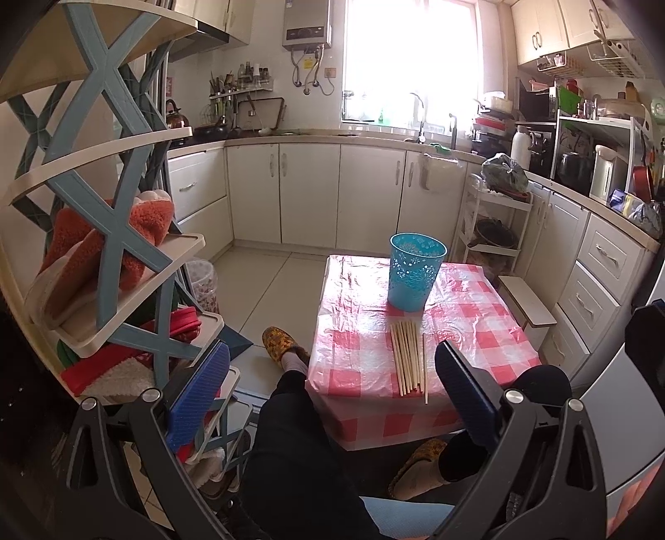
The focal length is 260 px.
Camera-to-blue-and-white shelf rack at x=125, y=258 range? Reply in plain English. -> About 21.4 cm from the camera.
What's the camera's distance to the upright blue perforated cup at x=416, y=272? Reply in plain English. -> About 54.0 cm.
Between the red-and-white checked cover at x=466, y=332 and the surface at x=309, y=155, how much farther out is the latter? Reply in plain English. -> Estimated 84.9 cm.
Need to know how much deeper the surface at x=411, y=147 is than the small white stool at x=526, y=305. Reply in plain English. -> The surface at x=411, y=147 is farther by 39.0 cm.
camera to the surface at x=297, y=97 distance pls
Reply in plain English. -> Roughly 164.5 cm.
From this vantage point, how far off is the surface at x=349, y=436? Reply in plain English. -> Close to 41.8 cm.
